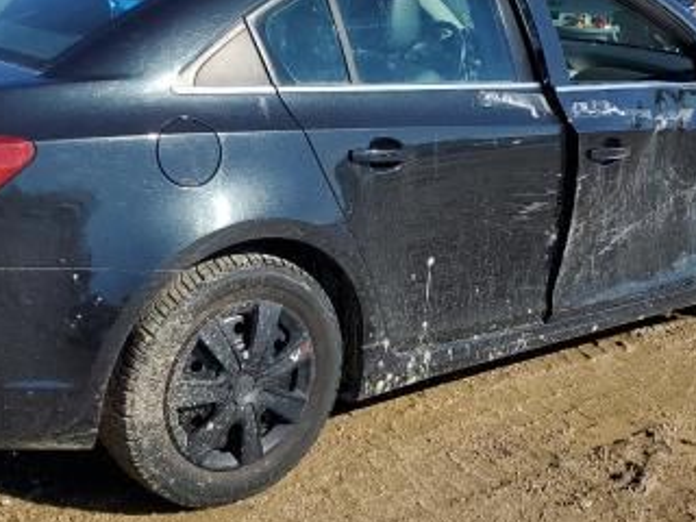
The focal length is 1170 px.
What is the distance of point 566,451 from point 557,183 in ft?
2.77

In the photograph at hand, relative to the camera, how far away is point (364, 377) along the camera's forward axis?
3495mm

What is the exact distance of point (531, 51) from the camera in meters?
3.82

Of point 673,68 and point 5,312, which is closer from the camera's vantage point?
point 5,312

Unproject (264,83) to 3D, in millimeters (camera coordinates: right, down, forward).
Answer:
(-229, -484, 3176)

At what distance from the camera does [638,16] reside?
432cm

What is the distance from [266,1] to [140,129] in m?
0.60

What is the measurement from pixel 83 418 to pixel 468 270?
4.23 ft

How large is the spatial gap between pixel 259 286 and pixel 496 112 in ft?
3.32

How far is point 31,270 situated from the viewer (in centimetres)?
277

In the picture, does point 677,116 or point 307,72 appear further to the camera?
point 677,116

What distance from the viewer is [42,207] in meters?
2.77

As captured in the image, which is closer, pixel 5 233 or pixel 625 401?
pixel 5 233

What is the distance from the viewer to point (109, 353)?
292 centimetres

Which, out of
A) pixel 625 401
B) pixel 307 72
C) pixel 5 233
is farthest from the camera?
pixel 625 401

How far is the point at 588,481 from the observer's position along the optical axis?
3.55m

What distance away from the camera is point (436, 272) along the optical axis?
11.7 ft

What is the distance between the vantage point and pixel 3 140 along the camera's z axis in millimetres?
2745

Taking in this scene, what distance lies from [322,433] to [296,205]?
945 mm

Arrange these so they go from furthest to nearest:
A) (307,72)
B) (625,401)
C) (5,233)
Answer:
(625,401), (307,72), (5,233)

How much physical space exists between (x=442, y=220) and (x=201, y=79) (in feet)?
2.91

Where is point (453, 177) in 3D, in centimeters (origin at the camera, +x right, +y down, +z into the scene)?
(32, -25, 352)

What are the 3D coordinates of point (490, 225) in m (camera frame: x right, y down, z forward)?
(0.44, -0.11, 3.65)
